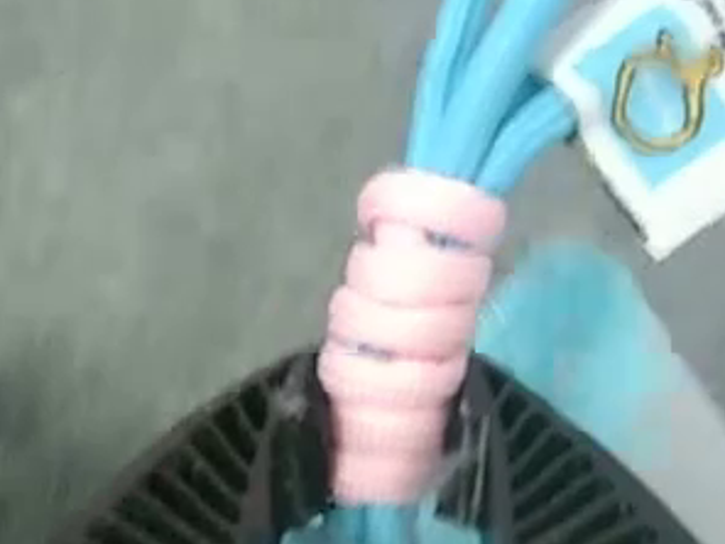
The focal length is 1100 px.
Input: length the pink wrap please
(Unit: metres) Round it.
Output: 0.04 m
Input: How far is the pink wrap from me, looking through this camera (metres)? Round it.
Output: 0.12 m
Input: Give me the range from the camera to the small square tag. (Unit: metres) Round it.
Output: 0.12 m
